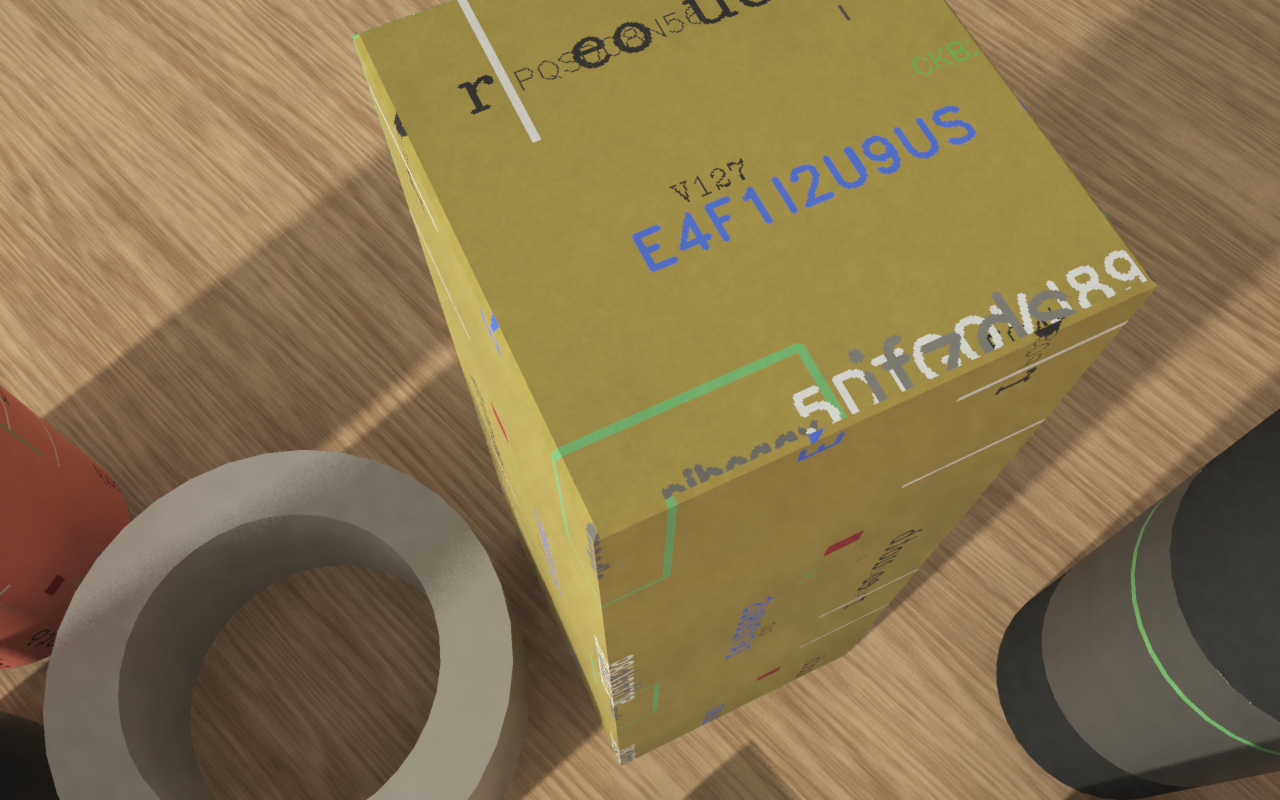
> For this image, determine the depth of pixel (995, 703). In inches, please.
Roughly 12.6in.
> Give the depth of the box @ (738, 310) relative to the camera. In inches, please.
Roughly 5.0in.
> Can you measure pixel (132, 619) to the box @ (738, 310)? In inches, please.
Roughly 8.3in.
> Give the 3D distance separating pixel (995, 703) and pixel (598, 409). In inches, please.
Roughly 9.3in.
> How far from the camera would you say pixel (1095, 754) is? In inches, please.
Roughly 10.9in.
